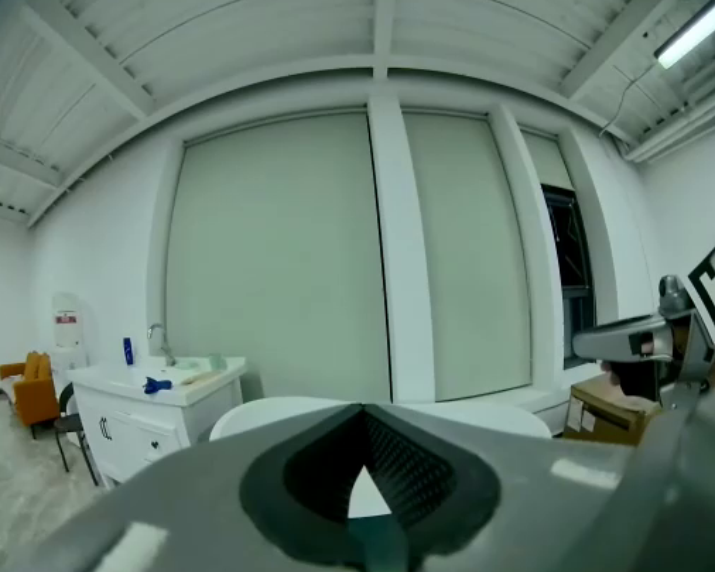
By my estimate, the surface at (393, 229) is 3.6 feet from the camera.
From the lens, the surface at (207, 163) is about 4.3 feet away.
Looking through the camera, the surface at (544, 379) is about 3.3 feet away.
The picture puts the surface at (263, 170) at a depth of 4.3 feet.
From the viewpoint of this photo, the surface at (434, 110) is 4.3 feet away.
